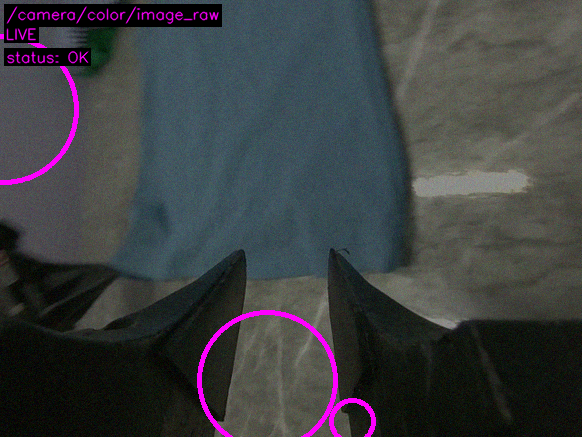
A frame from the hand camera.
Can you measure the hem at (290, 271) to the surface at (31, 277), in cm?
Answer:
31.4 cm
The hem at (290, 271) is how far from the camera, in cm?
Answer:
26.4 cm
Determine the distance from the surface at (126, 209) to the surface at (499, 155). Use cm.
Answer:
48.5 cm
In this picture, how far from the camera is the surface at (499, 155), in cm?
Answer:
16.8 cm
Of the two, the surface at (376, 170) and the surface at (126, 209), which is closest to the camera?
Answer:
The surface at (376, 170)
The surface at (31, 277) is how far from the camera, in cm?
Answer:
38.9 cm
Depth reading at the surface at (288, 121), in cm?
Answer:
27.5 cm
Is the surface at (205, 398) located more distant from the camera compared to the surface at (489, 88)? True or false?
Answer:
False
